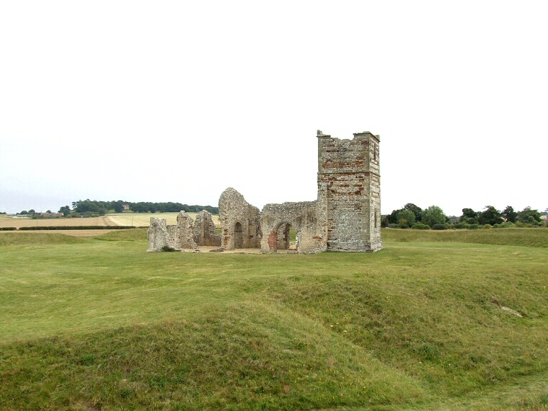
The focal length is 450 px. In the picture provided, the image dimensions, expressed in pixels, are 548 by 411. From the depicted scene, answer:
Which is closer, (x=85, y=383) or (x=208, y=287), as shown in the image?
(x=85, y=383)

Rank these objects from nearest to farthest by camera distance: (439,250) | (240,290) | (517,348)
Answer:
(517,348)
(240,290)
(439,250)

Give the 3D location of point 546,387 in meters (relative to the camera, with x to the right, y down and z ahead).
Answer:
(7.38, 4.94, 12.11)

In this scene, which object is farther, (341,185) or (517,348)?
(341,185)

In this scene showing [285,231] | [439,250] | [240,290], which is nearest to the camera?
[240,290]

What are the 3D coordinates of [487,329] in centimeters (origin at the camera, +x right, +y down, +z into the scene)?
(755, 437, 1577)

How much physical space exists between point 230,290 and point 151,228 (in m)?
16.1

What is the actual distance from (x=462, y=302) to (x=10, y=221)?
241 ft

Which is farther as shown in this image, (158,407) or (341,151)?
(341,151)

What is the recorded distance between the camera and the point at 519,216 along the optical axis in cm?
6288

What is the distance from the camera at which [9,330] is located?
13.3 metres

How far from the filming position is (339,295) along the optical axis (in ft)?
55.9

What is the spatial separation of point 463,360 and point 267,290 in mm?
7156

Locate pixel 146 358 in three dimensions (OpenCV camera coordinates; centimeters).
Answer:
(-344, 414, 1206)

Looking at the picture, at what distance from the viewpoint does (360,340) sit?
1455cm

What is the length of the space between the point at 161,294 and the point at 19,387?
6387mm

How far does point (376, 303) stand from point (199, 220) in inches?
964

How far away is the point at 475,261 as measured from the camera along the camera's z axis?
23297 millimetres

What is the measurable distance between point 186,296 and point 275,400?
20.6 feet

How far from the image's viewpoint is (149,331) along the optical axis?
42.4 feet

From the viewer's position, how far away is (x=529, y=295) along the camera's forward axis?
18.6 m

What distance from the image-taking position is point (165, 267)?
23.6 meters

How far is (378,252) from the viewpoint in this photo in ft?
91.5
